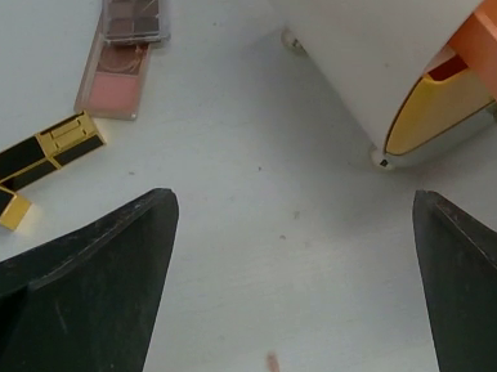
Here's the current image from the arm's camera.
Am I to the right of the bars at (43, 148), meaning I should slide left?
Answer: Yes.
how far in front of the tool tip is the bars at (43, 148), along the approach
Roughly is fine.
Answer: Still 14 centimeters.
